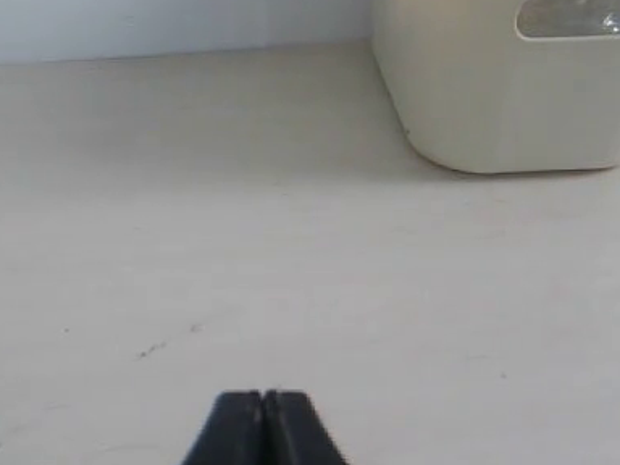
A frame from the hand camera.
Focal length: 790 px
(1) For this image, determine the depth of the surface at (163, 276). Measure in metres. Number only.
Solution: 0.419
(2) whats closer to the camera the surface at (460, 117) or the surface at (241, 33)
Solution: surface at (460, 117)
(3) Which one is closer to the lens, the surface at (318, 146) or the surface at (160, 270), in this image?
Solution: surface at (160, 270)
(4) How far is the surface at (108, 217) from the surface at (160, 270), in metres? Number only.
Solution: 0.063
(5) What is the depth value of the surface at (108, 217), in metres? Number only.
Solution: 0.463
(6) How far is the surface at (49, 63) from where the picture was taken, in metres? Number only.
Solution: 0.644
